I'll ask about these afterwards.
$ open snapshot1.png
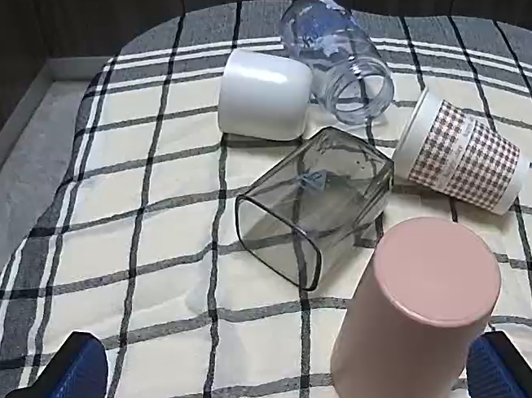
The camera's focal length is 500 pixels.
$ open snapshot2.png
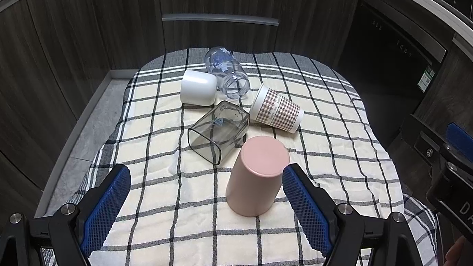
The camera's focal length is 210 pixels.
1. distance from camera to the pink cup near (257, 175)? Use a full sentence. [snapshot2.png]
The distance between the camera and the pink cup near (257, 175) comes out to 21.0cm.
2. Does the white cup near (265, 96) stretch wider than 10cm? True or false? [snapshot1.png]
False.
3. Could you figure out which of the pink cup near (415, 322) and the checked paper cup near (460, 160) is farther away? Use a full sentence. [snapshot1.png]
Seen from the camera, of the pink cup near (415, 322) and the checked paper cup near (460, 160) the further one is the checked paper cup.
